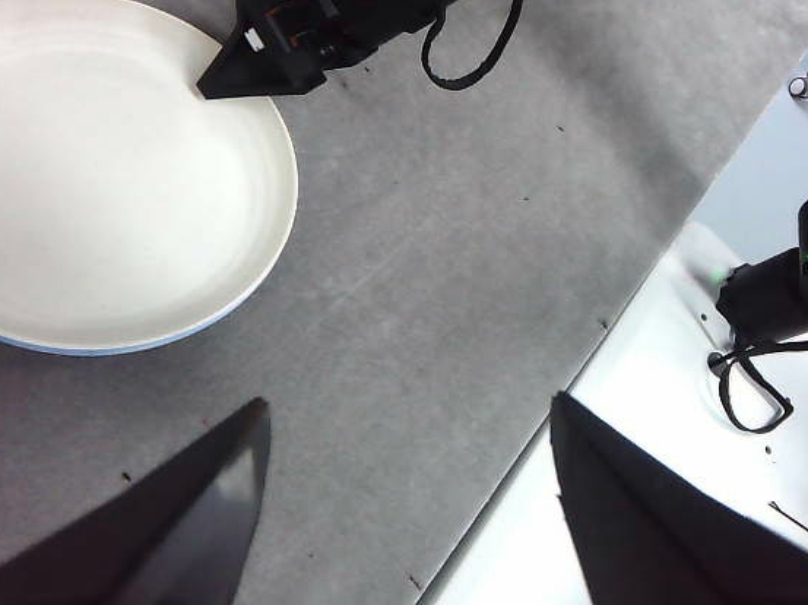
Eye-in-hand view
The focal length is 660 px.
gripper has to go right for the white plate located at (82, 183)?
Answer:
No.
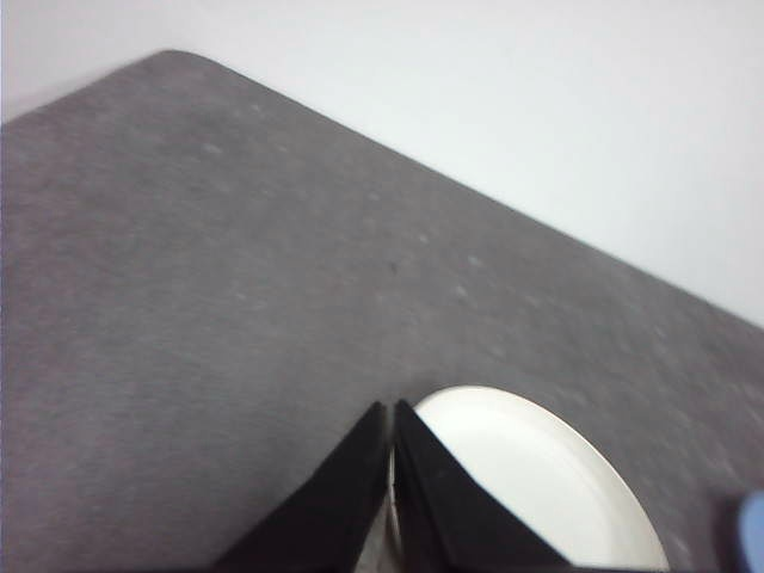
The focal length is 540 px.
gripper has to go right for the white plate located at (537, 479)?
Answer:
Yes.
